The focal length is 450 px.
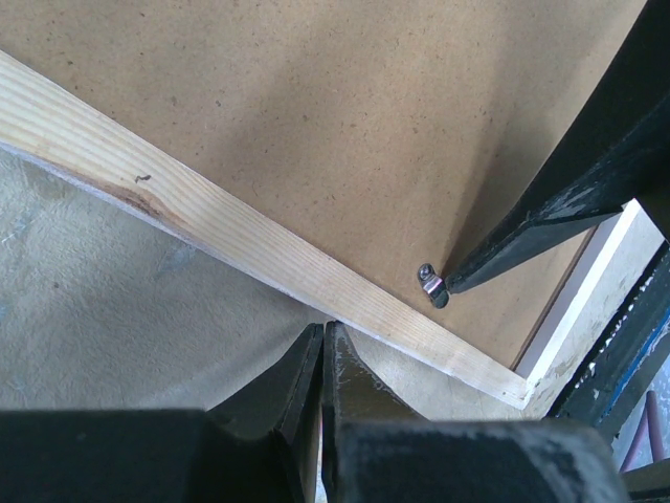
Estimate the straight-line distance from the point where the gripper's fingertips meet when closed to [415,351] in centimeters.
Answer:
3.7

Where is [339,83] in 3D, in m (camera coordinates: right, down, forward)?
(0.001, -0.046, 0.125)

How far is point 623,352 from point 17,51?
37.7 centimetres

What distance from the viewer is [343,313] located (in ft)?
0.459

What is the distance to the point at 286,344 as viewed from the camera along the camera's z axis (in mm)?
155

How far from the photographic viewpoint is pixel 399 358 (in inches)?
7.47

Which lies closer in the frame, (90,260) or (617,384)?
(90,260)

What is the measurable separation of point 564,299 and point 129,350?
0.657 ft

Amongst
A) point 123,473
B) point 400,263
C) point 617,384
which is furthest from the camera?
point 617,384

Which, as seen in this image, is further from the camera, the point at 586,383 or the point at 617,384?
the point at 617,384

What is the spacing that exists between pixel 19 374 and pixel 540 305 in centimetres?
21.3

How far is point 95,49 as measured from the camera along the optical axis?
0.094 metres

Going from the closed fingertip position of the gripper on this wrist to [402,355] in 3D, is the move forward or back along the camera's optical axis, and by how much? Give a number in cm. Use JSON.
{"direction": "forward", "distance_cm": 4.2}

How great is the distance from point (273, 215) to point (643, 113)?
0.320ft

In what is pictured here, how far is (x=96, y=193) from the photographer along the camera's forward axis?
0.099 metres

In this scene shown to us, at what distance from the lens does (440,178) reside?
0.157 metres

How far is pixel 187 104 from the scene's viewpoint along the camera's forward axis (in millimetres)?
106

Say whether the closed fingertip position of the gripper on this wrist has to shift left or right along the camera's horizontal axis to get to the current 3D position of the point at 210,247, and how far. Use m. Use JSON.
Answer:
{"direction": "left", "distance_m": 0.028}

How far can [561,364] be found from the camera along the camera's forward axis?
28.2cm

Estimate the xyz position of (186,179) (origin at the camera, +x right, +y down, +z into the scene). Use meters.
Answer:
(-0.035, -0.017, 0.108)

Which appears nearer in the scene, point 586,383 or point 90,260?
point 90,260

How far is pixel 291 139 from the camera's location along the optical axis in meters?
0.122

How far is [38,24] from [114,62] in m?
0.014

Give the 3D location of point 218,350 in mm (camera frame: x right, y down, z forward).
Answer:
(-36, 31, 141)

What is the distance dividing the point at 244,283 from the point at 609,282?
25.3 centimetres

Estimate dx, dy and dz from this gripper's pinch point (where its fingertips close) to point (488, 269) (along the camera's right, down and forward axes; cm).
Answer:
(5.8, -2.0, 1.3)

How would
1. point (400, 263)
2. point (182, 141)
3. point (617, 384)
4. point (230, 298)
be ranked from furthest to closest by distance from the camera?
point (617, 384), point (400, 263), point (230, 298), point (182, 141)
